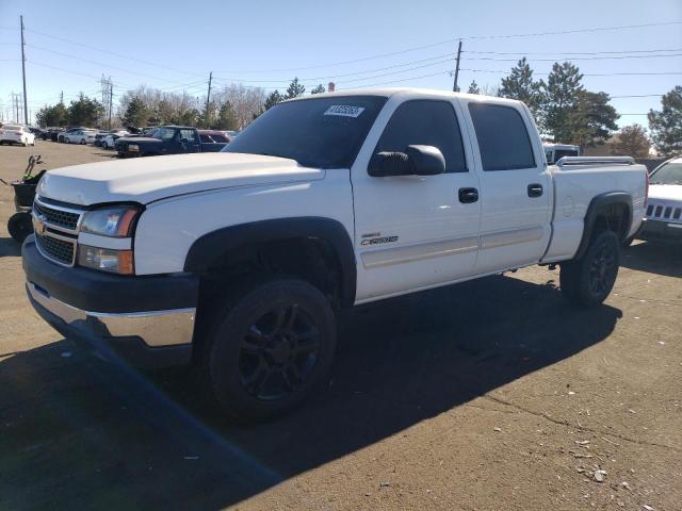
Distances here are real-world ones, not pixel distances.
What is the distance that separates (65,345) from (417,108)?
10.8 feet

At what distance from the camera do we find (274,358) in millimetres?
3244

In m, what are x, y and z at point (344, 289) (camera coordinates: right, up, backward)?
(0.02, -0.22, -3.56)

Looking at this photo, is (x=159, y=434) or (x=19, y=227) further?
(x=19, y=227)

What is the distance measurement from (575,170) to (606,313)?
1.65 metres

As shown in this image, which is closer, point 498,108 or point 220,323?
point 220,323

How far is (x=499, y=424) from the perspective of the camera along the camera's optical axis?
3.40m

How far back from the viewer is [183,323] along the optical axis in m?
2.86

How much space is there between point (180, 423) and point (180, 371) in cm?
73

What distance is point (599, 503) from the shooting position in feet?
8.82

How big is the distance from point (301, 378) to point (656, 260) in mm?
8038

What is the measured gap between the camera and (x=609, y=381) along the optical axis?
4.11 metres

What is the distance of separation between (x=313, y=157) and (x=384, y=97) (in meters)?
0.74

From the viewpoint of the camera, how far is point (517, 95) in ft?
187

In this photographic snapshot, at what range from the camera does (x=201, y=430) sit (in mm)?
3191

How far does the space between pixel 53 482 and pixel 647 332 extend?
5.13 metres

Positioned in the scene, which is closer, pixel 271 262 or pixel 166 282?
pixel 166 282

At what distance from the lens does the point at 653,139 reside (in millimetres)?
61125

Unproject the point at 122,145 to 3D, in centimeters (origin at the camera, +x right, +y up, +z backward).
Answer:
(-962, 485, -2377)

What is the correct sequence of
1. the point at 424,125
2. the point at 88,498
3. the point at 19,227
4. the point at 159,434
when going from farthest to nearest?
1. the point at 19,227
2. the point at 424,125
3. the point at 159,434
4. the point at 88,498

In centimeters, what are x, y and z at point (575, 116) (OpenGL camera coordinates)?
(2466, 1459, -5675)

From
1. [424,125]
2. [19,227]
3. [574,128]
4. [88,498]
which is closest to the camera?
[88,498]

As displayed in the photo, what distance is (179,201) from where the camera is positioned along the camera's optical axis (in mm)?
2822
